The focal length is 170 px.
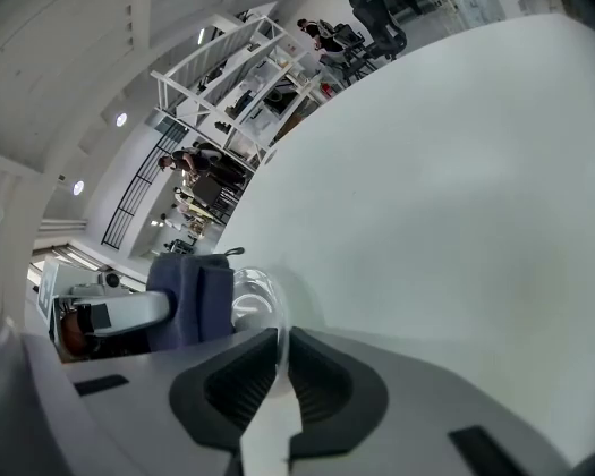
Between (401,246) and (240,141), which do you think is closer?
(401,246)

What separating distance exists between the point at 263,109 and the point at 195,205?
1.87 m

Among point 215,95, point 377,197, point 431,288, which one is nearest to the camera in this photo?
point 431,288

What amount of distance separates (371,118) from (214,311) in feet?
0.94

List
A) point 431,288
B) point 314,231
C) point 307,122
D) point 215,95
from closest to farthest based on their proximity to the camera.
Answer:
point 431,288
point 314,231
point 307,122
point 215,95

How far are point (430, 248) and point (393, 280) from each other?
0.03 m

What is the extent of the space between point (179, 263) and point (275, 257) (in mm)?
127

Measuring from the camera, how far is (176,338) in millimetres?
99

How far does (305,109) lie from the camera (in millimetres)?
2983

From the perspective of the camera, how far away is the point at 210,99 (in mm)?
1481

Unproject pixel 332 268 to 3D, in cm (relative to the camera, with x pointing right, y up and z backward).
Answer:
(3.1, -2.6, -14.7)

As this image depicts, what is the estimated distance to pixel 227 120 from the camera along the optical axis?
4.606ft

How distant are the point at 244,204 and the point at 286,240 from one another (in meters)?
0.29

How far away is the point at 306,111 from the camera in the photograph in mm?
2934

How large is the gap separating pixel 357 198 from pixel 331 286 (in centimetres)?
8.6

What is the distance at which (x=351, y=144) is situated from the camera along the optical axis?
20.7 centimetres

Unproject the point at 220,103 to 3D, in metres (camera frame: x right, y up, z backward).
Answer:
(-0.982, 1.807, -1.807)

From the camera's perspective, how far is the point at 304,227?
0.21m

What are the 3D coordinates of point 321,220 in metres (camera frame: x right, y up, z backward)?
(0.026, 0.019, -0.188)

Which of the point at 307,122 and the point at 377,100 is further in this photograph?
the point at 307,122

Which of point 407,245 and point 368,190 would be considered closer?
point 407,245

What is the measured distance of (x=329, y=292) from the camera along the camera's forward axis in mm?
138

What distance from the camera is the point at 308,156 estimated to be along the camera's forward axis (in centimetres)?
28.6
